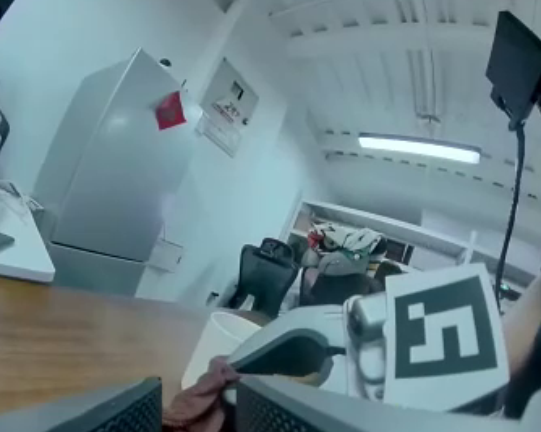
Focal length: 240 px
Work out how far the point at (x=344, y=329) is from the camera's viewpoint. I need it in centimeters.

18.0 cm.

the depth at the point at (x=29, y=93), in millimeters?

788 mm.

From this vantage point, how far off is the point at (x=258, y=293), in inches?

71.1 in.

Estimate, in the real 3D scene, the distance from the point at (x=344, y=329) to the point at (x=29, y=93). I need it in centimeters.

153.0 cm.

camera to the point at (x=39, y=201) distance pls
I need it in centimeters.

79.0 cm.

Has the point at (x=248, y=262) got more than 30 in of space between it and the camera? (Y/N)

Y.

